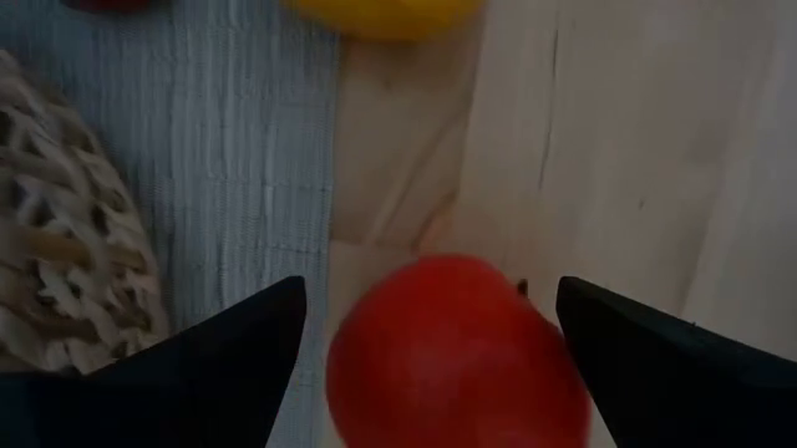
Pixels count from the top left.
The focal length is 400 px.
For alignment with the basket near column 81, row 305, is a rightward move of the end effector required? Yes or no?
No
